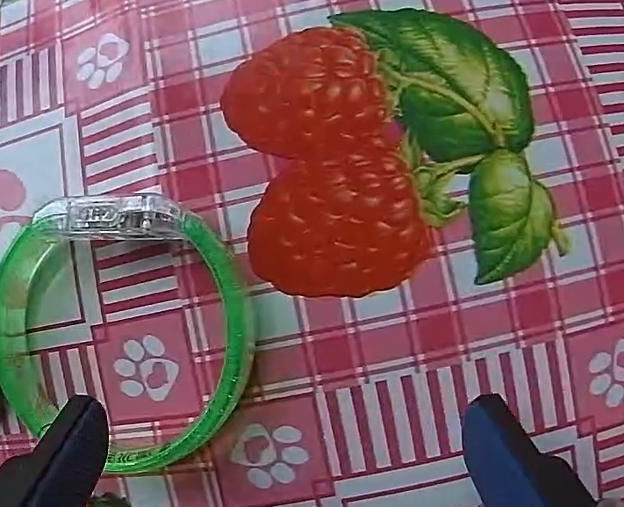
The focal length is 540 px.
depth reading for pixel (619, 145) = 13.7 centimetres
depth reading for pixel (494, 325) = 13.6 centimetres
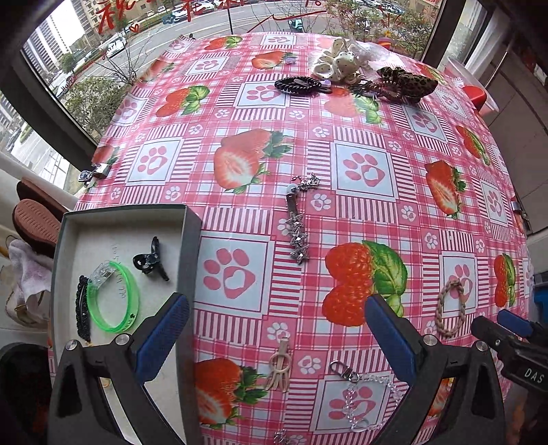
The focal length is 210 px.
depth reading for the bench at pixel (343, 120) = 23.7 centimetres
depth reading for pixel (381, 383) = 14.8 centimetres
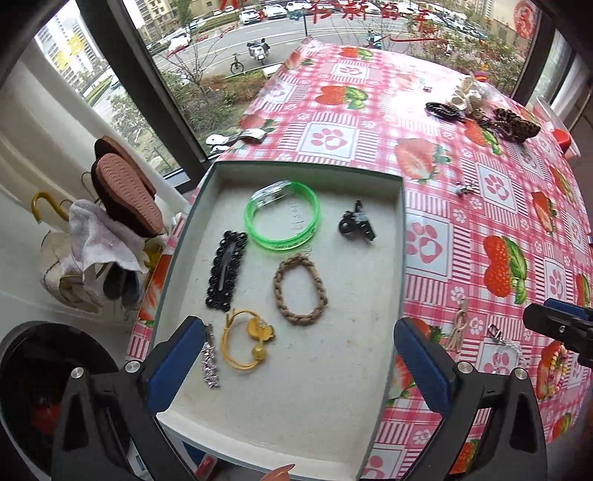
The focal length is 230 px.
depth reading for the grey tray at pixel (404, 236) = 18.7 centimetres
depth reading for pixel (241, 354) = 19.4 centimetres
